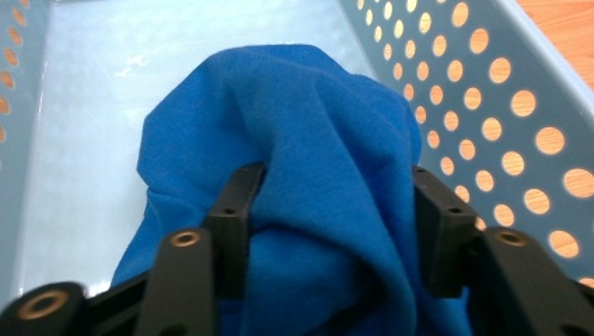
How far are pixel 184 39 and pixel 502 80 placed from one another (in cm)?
17.4

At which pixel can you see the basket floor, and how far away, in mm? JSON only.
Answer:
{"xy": [90, 90], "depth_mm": 168}

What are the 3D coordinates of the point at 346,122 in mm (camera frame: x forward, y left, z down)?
(83, -13, -12)

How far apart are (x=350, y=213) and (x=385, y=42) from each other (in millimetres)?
134

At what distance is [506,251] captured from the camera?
2.46 inches

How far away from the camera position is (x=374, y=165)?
0.276 feet

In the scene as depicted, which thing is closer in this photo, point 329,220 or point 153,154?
point 329,220

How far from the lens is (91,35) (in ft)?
0.606

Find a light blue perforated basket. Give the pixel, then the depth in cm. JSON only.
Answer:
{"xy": [491, 84], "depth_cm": 11.3}

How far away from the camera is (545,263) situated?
0.193 feet

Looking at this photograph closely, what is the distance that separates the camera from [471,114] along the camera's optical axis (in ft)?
0.405

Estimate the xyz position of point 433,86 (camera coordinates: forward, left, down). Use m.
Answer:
(0.142, -0.064, -0.038)

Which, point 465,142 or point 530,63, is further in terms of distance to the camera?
point 465,142

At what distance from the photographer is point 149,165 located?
0.103 m

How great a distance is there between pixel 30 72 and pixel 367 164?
18.4cm

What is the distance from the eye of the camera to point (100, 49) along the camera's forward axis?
0.593 feet

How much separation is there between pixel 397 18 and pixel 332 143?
0.388ft

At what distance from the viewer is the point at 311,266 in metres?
0.073

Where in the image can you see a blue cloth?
[308, 119]

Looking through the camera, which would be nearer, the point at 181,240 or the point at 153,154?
the point at 181,240
